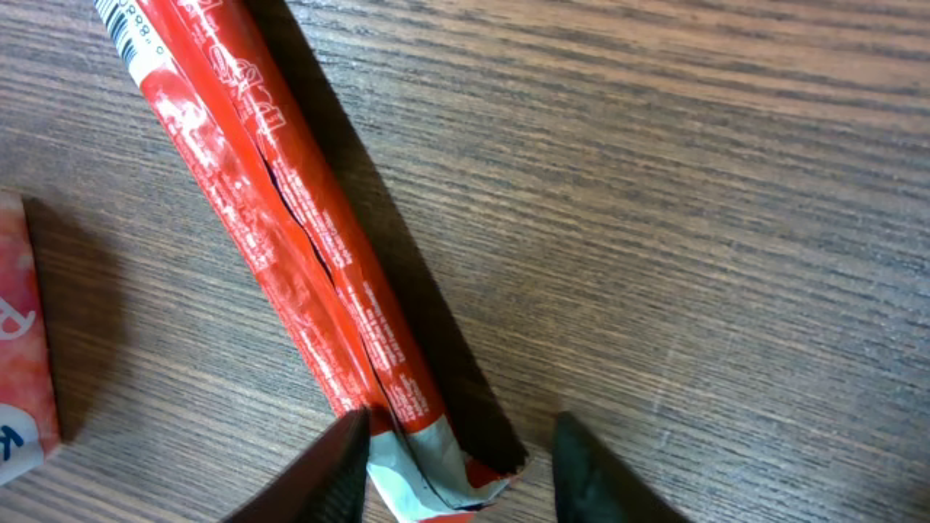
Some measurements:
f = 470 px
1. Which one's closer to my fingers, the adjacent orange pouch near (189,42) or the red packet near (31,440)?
The adjacent orange pouch.
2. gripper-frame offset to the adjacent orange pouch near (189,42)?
Left by 5.0 cm / up by 7.2 cm / forward by 2.2 cm.
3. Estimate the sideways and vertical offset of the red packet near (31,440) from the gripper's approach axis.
Left by 11.3 cm / down by 2.3 cm.
